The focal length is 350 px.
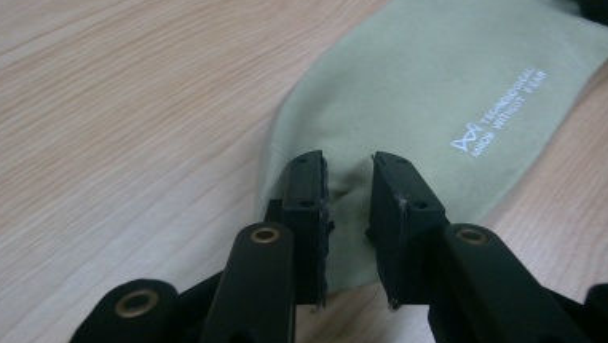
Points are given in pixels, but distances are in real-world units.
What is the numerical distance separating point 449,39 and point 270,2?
2.95 inches

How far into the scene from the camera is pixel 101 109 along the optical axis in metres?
0.128

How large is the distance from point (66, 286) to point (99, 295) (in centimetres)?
1.1

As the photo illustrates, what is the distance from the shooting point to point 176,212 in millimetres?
114

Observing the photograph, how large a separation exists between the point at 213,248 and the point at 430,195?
0.226 ft

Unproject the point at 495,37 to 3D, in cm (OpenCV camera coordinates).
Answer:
(7.3, -5.1, 12.9)

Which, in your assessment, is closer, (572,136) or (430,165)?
(430,165)

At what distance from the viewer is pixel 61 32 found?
14.0 cm

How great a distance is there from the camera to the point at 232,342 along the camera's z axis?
0.049 meters

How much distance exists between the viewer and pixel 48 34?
0.140 meters

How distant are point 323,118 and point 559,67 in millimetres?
90

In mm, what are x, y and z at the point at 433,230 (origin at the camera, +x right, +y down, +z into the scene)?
(27, 12, 72)

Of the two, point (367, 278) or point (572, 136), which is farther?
point (572, 136)

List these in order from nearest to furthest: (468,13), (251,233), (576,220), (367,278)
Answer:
1. (251,233)
2. (367,278)
3. (576,220)
4. (468,13)

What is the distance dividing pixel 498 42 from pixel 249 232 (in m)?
0.119

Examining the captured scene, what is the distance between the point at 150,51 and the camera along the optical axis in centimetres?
13.7

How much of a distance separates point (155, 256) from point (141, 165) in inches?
1.25

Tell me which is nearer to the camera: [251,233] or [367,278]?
[251,233]

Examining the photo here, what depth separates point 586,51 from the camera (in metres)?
0.122

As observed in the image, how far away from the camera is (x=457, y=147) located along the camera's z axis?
0.105 meters

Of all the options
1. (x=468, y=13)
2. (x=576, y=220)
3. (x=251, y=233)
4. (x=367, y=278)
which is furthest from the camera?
(x=468, y=13)

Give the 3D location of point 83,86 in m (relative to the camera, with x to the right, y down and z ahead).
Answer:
(-0.082, -0.031, 0.131)

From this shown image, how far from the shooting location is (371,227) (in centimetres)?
9.3
